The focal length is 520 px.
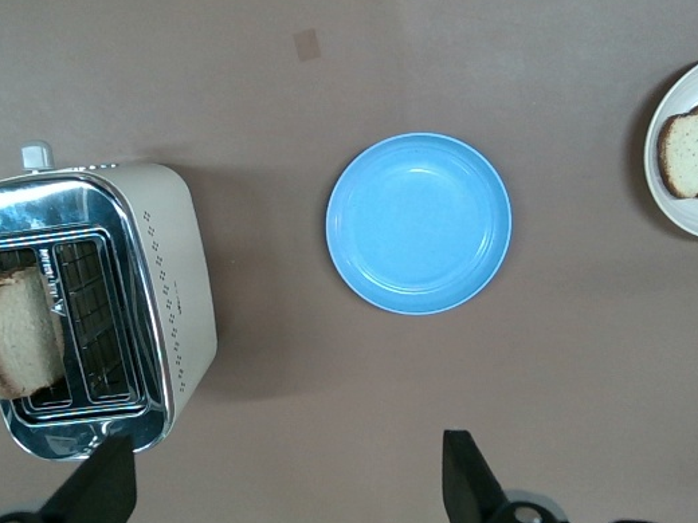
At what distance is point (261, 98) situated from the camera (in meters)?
0.55

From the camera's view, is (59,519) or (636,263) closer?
(59,519)

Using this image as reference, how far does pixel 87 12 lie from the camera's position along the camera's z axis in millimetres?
530

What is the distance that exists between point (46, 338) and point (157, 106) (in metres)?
0.27

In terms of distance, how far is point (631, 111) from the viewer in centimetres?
56.3

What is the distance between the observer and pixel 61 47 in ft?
1.76

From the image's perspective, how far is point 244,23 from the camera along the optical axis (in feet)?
1.75

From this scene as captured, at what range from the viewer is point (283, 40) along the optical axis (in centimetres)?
54.0

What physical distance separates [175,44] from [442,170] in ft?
1.04

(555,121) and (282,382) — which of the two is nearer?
(555,121)

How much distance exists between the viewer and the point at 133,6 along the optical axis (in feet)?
1.74

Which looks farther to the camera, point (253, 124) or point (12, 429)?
point (253, 124)

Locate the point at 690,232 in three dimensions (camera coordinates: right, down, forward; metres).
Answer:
(0.366, -0.031, 0.571)

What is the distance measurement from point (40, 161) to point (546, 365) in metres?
0.58

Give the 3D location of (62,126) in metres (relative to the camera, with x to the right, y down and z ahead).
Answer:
(-0.319, -0.150, 0.556)

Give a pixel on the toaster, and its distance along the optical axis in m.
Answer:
(94, 307), 0.451 m

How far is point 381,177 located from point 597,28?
27.2 cm

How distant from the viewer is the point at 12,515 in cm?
10.5
